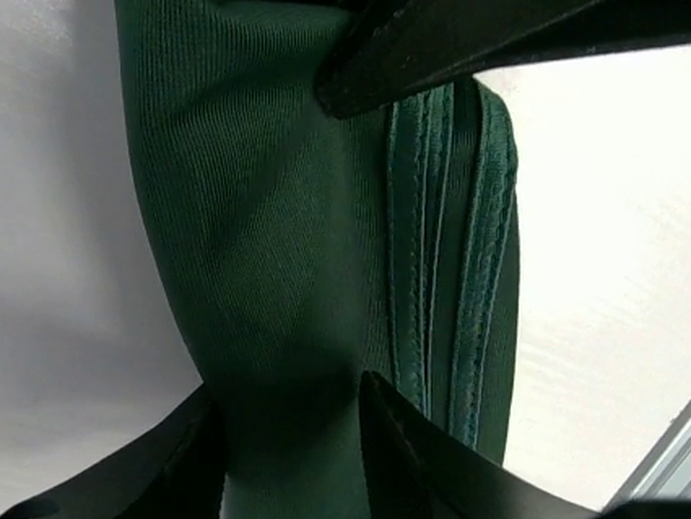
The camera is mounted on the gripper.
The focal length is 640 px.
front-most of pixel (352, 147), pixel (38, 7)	Pixel (38, 7)
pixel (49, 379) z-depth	125mm
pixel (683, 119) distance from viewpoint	186mm
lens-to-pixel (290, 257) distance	117mm
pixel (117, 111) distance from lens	111mm
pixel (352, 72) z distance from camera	103mm
